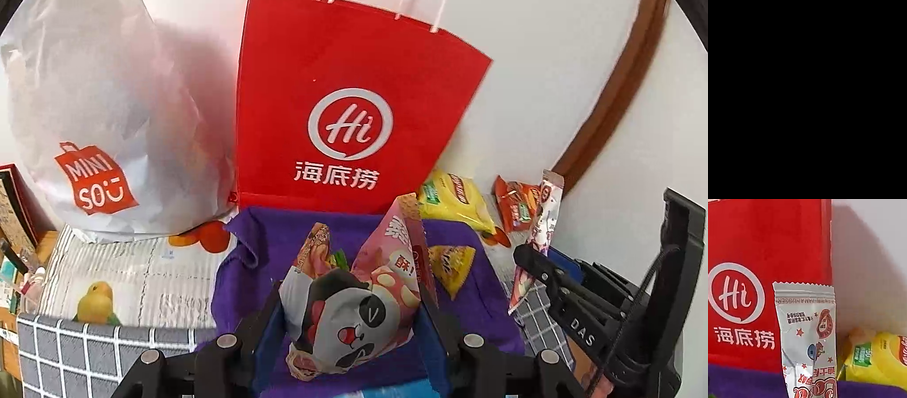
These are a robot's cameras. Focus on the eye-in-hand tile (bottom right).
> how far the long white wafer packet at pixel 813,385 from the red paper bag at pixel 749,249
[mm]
187
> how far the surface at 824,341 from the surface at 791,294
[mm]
24
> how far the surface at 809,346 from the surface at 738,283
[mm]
196
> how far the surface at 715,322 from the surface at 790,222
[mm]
174
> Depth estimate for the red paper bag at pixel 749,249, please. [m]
0.243
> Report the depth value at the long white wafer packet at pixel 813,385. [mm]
93
